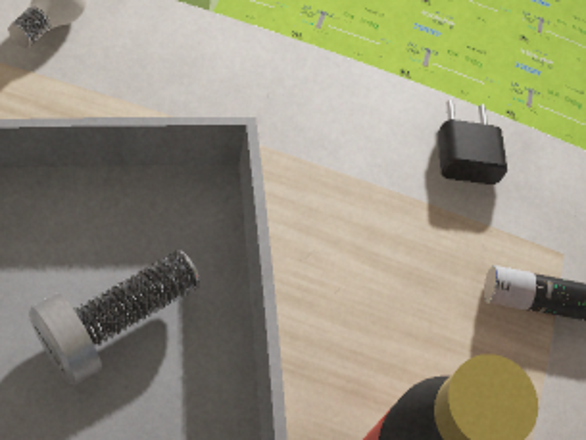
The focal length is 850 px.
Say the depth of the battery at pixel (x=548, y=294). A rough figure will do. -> 40cm
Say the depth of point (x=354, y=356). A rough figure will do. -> 39cm
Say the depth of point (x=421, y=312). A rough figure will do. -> 40cm
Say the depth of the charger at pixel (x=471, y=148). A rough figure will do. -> 44cm
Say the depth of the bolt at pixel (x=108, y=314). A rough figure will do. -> 35cm
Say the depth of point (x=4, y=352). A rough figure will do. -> 35cm
